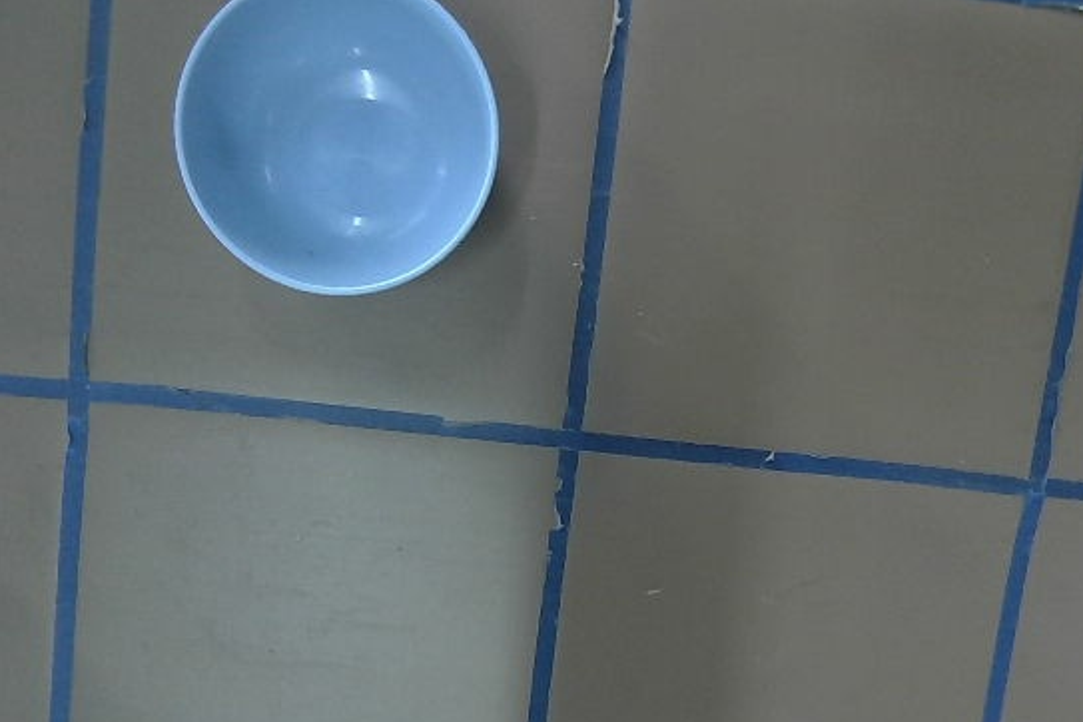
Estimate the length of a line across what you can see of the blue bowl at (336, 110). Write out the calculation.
True span ≈ 13.4 cm
Edges: (176, 130), (497, 130)
Apparent span = 497 − 176 = 321 px
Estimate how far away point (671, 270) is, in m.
0.457
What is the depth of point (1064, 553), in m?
0.484
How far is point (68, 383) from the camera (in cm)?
45.1
